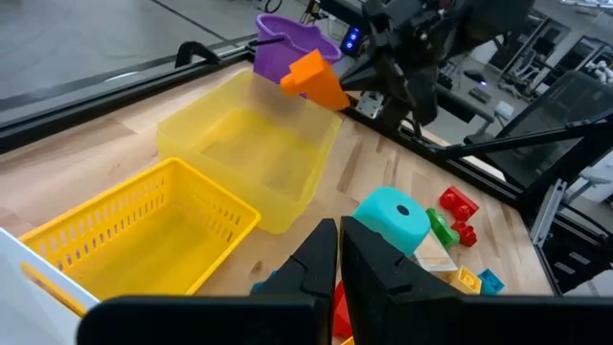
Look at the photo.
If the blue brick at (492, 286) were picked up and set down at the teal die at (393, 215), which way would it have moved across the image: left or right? left
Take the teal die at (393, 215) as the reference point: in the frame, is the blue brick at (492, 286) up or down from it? down
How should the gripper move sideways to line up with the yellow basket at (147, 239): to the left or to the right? left
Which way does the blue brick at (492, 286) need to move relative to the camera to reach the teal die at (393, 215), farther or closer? closer
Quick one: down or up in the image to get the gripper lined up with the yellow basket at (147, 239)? down
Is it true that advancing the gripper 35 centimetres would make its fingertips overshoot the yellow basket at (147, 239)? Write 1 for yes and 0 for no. 1
